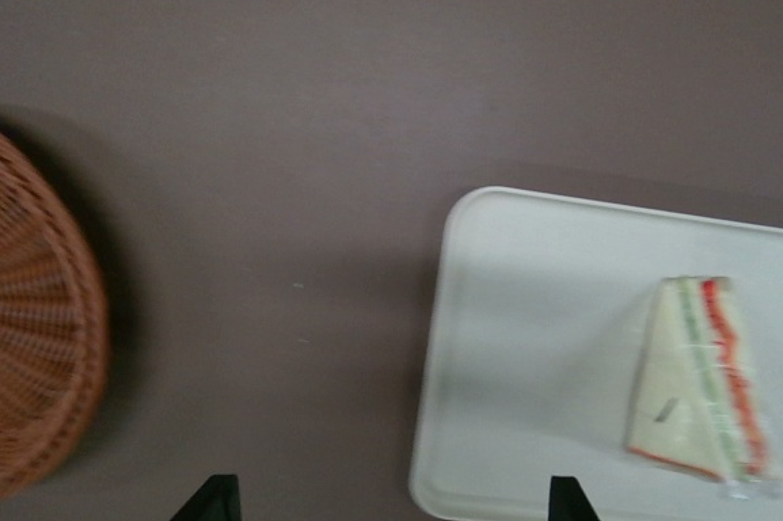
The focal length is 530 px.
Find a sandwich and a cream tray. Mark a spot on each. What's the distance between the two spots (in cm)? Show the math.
Sandwich: pixel (698, 383), depth: about 34.1 cm
Cream tray: pixel (543, 334), depth: about 39.9 cm
Offset in the image plane: about 9.4 cm
Depth offset = 39.9 - 34.1 = 5.8 cm
Straight-line distance = sqrt(offset in the image plane^2 + depth offset^2) = sqrt(9.4^2 + 5.8^2) = 11.0 cm
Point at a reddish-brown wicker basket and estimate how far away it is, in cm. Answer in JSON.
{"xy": [41, 348], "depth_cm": 38.3}
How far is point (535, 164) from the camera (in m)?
0.370
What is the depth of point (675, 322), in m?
0.375
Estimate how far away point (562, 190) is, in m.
0.375
